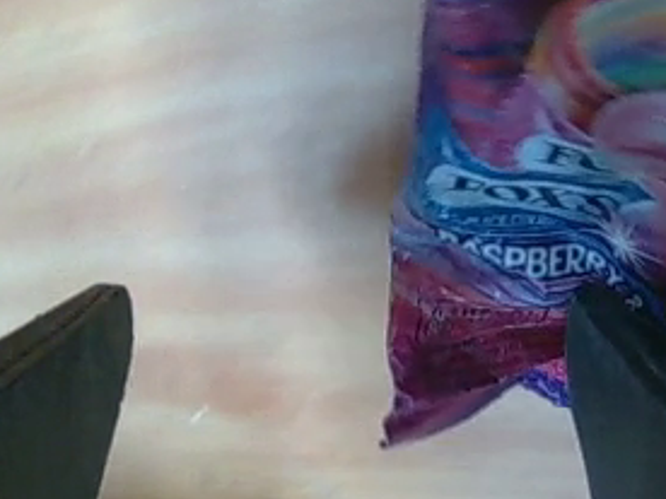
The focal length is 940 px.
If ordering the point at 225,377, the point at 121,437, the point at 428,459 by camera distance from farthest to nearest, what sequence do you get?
the point at 121,437, the point at 225,377, the point at 428,459

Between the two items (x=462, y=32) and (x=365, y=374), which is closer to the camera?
(x=462, y=32)

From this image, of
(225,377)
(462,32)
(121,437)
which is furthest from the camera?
(121,437)

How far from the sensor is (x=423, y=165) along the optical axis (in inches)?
4.78

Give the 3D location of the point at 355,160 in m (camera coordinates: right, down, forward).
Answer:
(0.004, -0.016, 0.162)

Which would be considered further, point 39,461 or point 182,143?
point 182,143

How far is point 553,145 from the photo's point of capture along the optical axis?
0.110m

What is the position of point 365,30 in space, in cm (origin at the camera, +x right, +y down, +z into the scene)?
(0.5, -3.6, 15.2)

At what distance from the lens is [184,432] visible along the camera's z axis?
214 millimetres

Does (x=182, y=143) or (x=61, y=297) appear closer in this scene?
(x=182, y=143)

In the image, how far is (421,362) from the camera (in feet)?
0.453

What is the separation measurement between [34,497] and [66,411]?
1.3 cm

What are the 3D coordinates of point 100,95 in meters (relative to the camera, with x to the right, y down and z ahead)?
(-0.046, -0.031, 0.188)

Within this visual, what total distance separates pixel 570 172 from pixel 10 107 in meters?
0.136

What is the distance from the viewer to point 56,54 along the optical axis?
7.48 inches

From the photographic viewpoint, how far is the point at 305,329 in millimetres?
183

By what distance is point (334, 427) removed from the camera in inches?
7.46

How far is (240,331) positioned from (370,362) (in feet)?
0.099

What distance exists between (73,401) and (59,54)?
8.9 centimetres

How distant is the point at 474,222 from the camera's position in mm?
123

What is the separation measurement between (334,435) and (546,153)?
9.6 centimetres

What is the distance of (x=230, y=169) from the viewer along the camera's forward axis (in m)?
0.178
